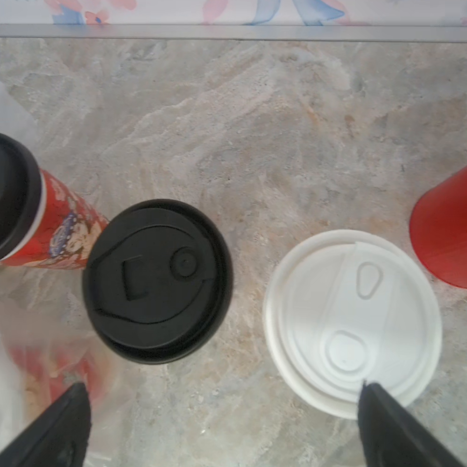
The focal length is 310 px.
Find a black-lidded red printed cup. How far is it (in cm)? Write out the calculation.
Pixel: (157, 281)
Opposite edges: (98, 237), (218, 327)
Size in pixels = √((218 − 98)² + (327 − 237)²) = 150 px
Real size ≈ 8.5 cm
Depth = focal length × real size / size in pixels = 310 × 8.5 / 150 = 17.6 cm
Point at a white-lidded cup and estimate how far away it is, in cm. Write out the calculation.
Pixel: (350, 324)
Opposite edges: (266, 345), (437, 300)
Size in pixels = √((437 − 266)² + (345 − 300)²) = 177 px
Real size ≈ 8.8 cm
Depth = focal length × real size / size in pixels = 310 × 8.8 / 177 = 15.4 cm
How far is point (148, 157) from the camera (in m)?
0.397
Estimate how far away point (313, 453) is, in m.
0.300
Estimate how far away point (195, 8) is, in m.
0.427
